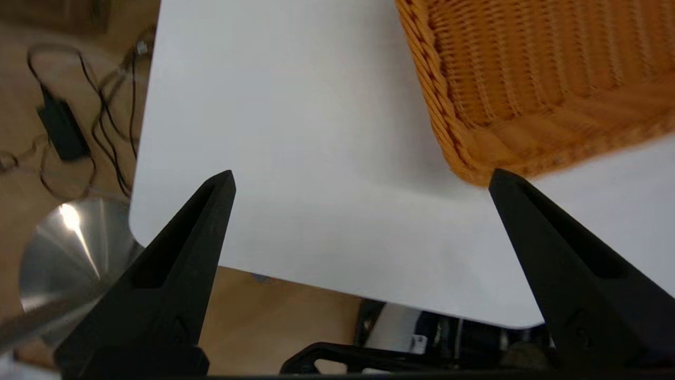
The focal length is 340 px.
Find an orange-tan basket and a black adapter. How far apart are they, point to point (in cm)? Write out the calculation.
Orange-tan basket: at (528, 79), depth ≈ 30.6 cm
Black adapter: at (60, 129), depth ≈ 106.0 cm
Offset in the image plane ≈ 106.0 cm
Depth offset = 106.0 − 30.6 = 75.4 cm
Straight-line distance = √(offset in the image plane² + depth offset²) = √(106.0² + 75.4²) = 130.1 cm
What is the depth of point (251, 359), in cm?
109.3
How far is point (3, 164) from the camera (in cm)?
109.2
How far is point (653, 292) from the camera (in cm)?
7.1
